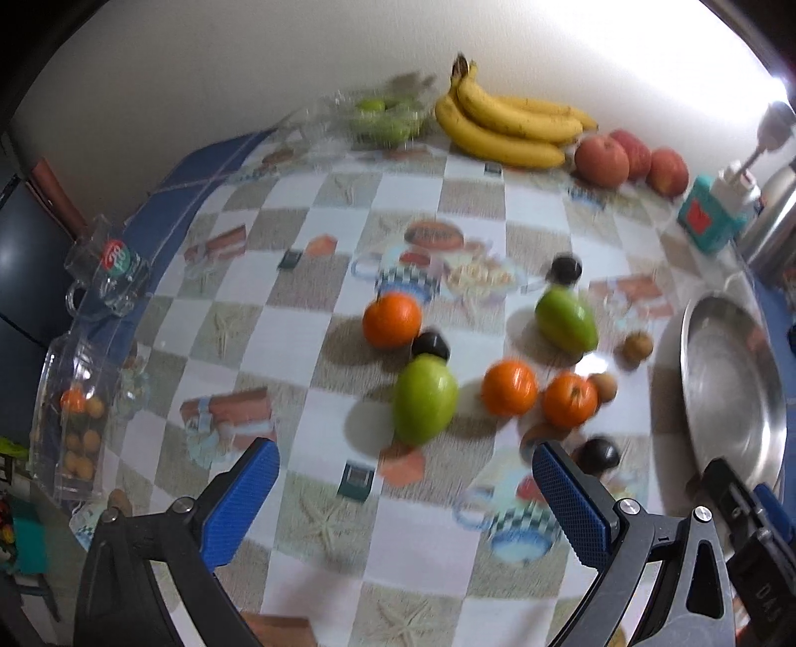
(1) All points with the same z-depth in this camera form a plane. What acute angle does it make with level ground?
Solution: 29 deg
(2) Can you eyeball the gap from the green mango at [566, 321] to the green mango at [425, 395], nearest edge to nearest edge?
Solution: 0.077 m
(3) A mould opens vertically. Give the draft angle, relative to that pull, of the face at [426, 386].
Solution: 85 deg
